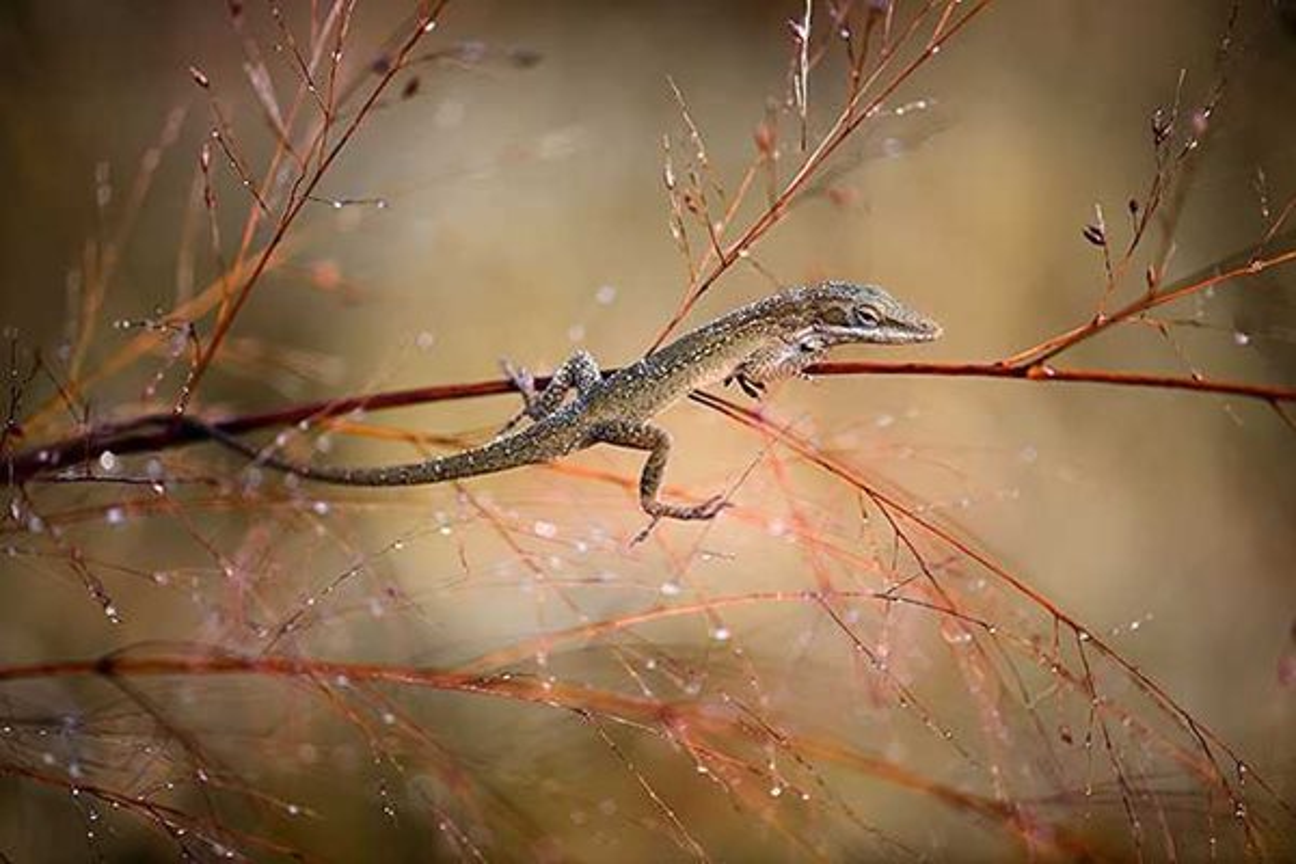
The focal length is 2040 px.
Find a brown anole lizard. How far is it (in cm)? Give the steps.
Location: (646, 392)
Edges: (258, 463), (938, 327)
Apparent size = √((938 - 258)² + (463 - 327)²) = 693 px
True size ≈ 6.8 cm
Distance = focal length × true size / apparent size = 2040 × 6.8 / 693 = 20.0 cm
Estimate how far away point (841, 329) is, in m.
0.204
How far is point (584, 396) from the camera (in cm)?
19.8
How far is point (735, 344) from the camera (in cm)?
20.0
